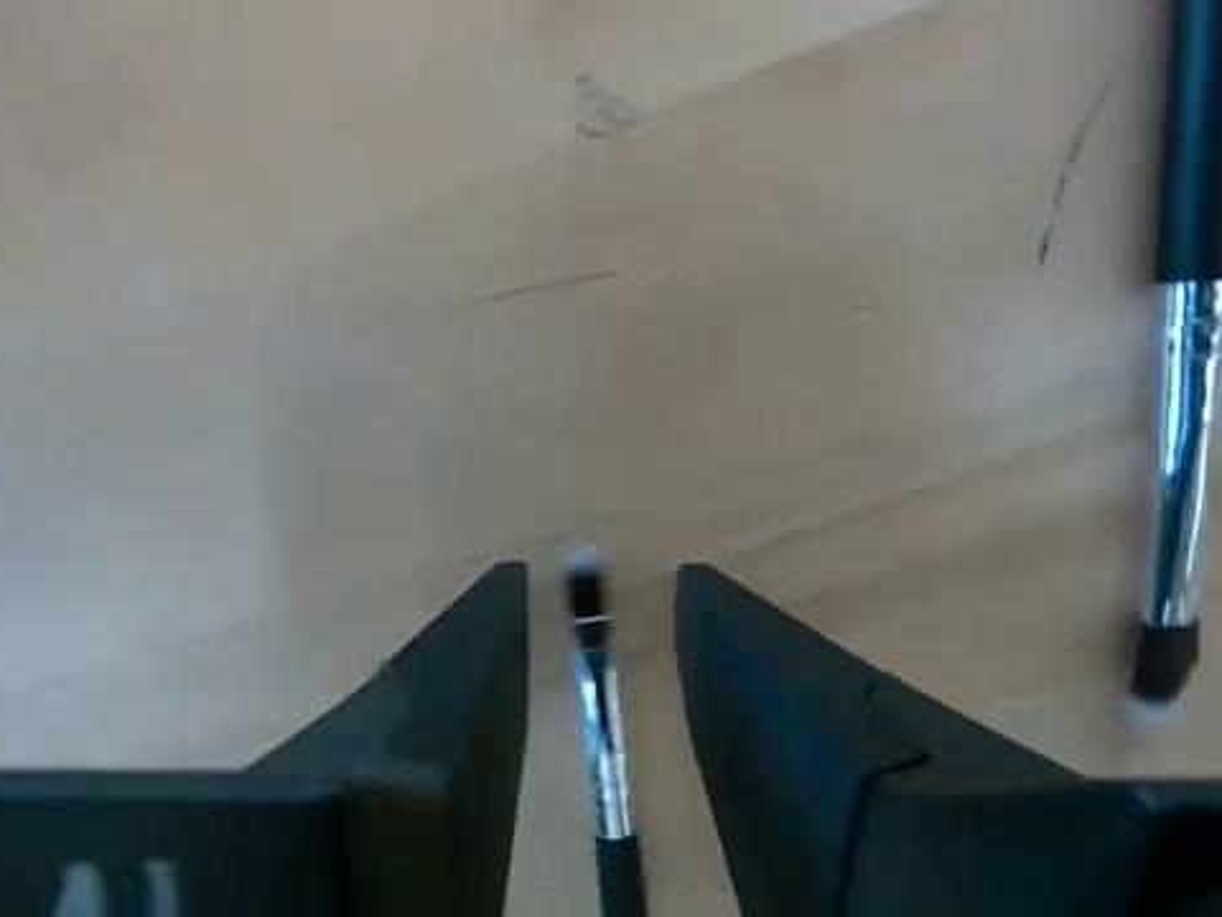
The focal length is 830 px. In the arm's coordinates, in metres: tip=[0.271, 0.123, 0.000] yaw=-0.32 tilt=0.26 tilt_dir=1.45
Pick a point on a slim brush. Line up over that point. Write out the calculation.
Slim brush: pixel (604, 742)
Where the gripper would land: (616, 611)
Offset right in the image: about -0.002 m
Offset up in the image: about -0.016 m
Image right, in the arm's axes = (cos(yaw), sin(yaw)) = (cos(-0.32), sin(-0.32)) = (0.949, -0.315)
Image up, in the arm's axes = (-sin(yaw), cos(yaw)) = (0.315, 0.949)
Move = offset right * image right + offset up * image up = -0.002 * (0.949, -0.315) + (-0.016) * (0.315, 0.949) = (-0.007, -0.015) m
Goal = tip + move = (0.271, 0.123) + (-0.007, -0.015) = (0.264, 0.108) m
Length of the move = sqrt((-0.007)^2 + (-0.015)^2) = 0.017 m
Lined up already (within 0.02 m)? 0.017 < 0.02, so yes
